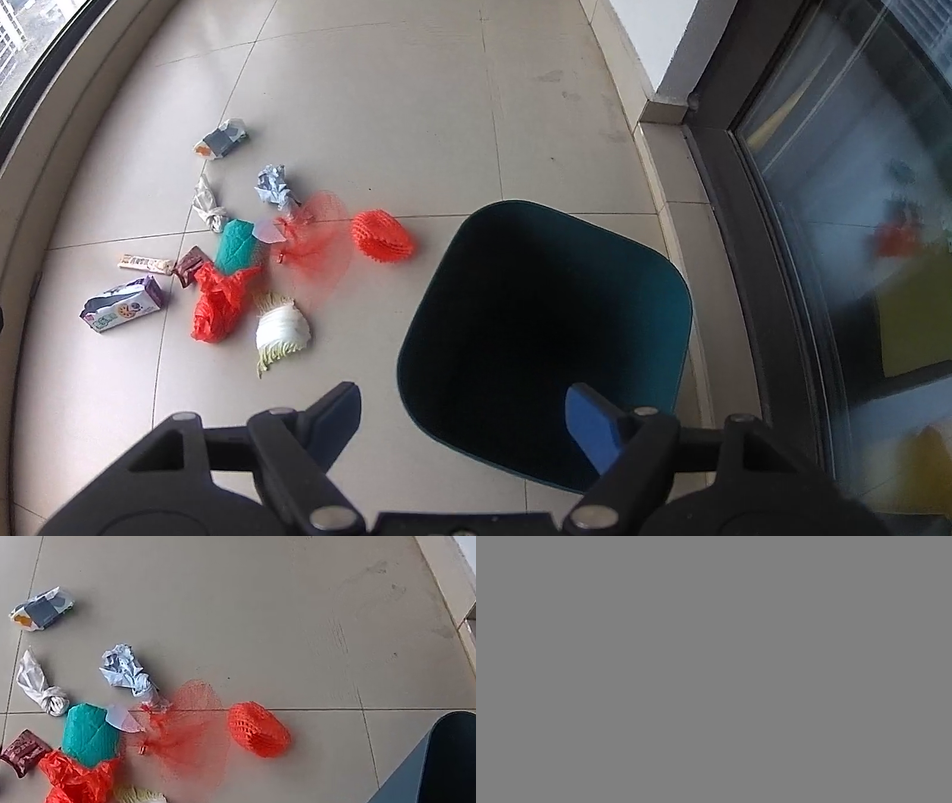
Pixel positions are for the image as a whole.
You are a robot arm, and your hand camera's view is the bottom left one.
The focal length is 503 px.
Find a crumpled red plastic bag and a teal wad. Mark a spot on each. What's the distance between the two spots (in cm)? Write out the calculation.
Crumpled red plastic bag: at (73, 801), depth ≈ 64.5 cm
Teal wad: at (90, 734), depth ≈ 70.0 cm
Gap across the image ≈ 9.0 cm
Depth gap = 70.0 − 64.5 = 5.5 cm
Total distance = √(gap across the image² + depth gap²) = √(9.0² + 5.5²) = 10.5 cm
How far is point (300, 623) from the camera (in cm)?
86.8
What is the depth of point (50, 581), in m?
0.895
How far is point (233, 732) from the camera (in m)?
0.711
